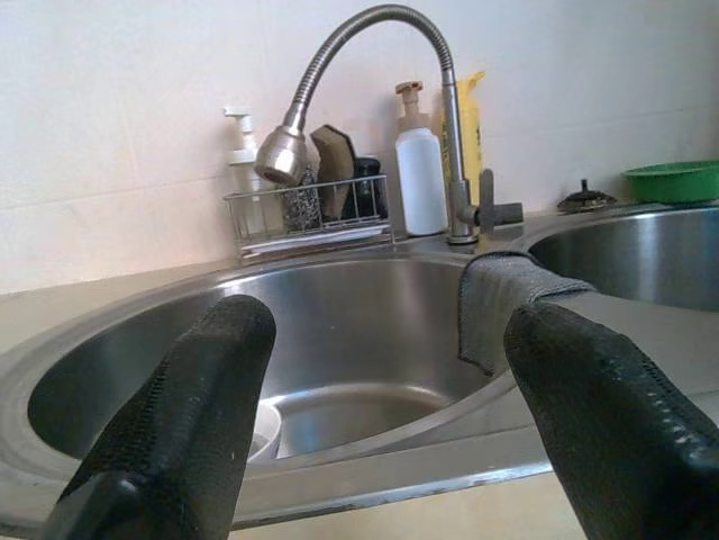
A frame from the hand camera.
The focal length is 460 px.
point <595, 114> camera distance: 65.8 centimeters
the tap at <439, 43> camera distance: 48.8 centimeters
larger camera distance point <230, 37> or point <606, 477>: Point <230, 37>
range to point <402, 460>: 17.9 centimeters
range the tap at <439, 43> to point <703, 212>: 38.5 centimeters
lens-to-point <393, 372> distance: 54.6 centimeters
